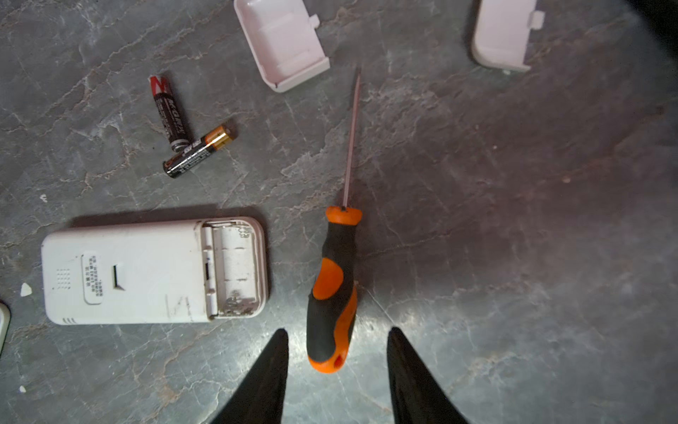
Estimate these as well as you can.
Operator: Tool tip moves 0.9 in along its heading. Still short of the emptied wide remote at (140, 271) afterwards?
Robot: Yes
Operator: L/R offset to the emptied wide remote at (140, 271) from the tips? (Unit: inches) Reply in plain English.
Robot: The TCP must translate sideways to align with the emptied wide remote at (140, 271), by 4.2 in left.
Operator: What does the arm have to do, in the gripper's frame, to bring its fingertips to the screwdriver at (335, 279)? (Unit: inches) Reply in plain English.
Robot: For the jaws to reach the screwdriver at (335, 279), they need to travel 0.1 in right, 0.1 in up and 1.2 in forward.
